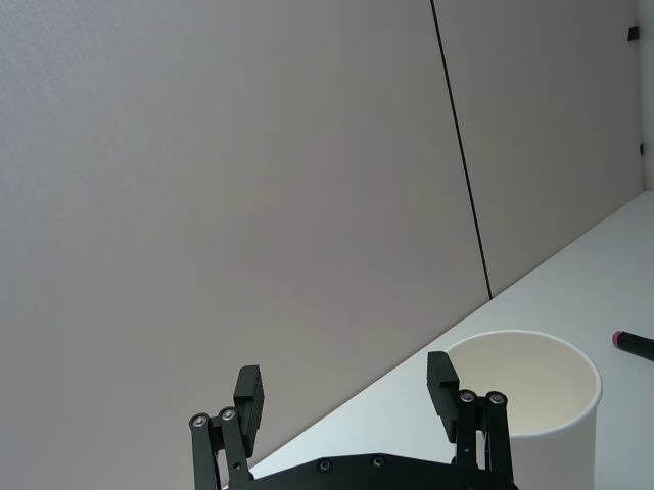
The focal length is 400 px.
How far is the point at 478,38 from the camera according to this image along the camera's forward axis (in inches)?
17.63

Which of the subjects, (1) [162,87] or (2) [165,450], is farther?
(2) [165,450]

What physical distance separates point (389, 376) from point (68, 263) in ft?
1.033

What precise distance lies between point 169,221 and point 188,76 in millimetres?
110

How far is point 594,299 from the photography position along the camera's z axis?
1.491ft

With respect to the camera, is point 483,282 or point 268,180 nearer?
point 268,180

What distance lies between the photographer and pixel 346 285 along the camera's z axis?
393 millimetres

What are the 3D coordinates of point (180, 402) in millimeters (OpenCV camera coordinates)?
(-119, 131, 321)

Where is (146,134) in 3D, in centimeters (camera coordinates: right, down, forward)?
(-13.2, -7.6, 29.0)

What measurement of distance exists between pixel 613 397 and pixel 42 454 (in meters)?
0.437

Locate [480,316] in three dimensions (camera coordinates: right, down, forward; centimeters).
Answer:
(18.1, 9.3, 47.7)

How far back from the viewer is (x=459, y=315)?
479mm

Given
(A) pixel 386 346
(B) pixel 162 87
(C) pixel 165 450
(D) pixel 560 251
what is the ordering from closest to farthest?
(B) pixel 162 87
(C) pixel 165 450
(A) pixel 386 346
(D) pixel 560 251

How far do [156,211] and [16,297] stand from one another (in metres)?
0.103

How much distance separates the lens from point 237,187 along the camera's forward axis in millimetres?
328

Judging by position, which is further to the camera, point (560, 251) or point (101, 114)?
point (560, 251)

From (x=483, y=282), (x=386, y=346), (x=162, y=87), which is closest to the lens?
(x=162, y=87)

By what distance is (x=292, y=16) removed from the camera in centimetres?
33.8

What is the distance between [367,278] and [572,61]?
0.427 meters

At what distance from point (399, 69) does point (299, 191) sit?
16.3 cm

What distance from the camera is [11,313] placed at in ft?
0.852

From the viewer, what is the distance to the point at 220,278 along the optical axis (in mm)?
328

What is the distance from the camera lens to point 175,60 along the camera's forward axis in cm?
29.5
